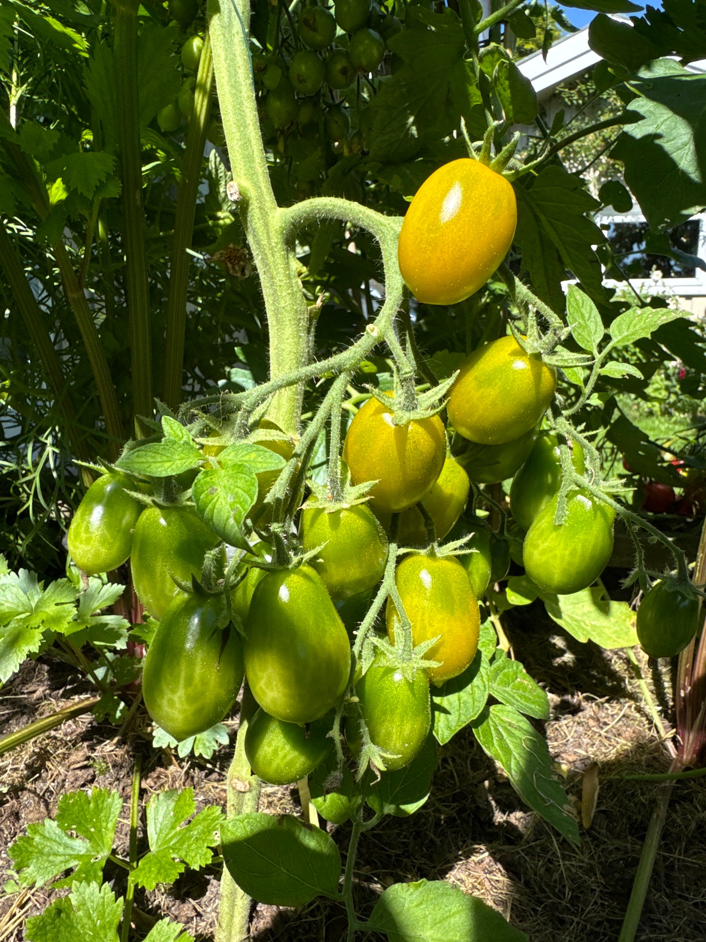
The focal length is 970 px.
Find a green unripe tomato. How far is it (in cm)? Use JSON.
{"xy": [295, 647], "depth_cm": 26.7}
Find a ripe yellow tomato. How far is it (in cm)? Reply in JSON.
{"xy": [456, 231], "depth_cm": 27.6}
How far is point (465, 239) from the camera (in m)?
0.277
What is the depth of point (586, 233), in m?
0.406
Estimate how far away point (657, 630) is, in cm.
35.3
